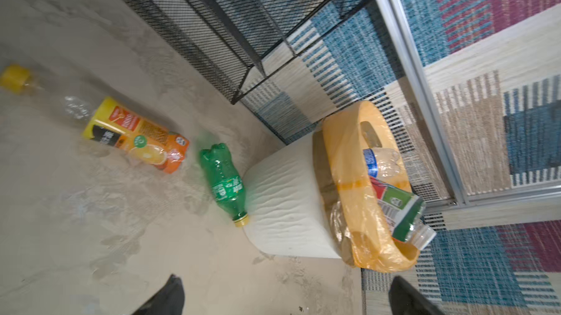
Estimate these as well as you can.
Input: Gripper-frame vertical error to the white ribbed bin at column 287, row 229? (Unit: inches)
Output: It's 6.8 in down in the gripper's frame.
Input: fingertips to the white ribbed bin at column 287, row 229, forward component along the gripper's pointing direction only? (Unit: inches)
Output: About 8.9 in.
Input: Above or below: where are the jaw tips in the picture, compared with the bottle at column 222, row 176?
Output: The jaw tips appear below the bottle at column 222, row 176 in the picture.
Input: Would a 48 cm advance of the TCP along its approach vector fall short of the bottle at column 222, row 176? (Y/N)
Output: N.
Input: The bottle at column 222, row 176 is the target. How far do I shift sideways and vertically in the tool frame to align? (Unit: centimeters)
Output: Move the gripper 11.6 cm left and 10.4 cm down.
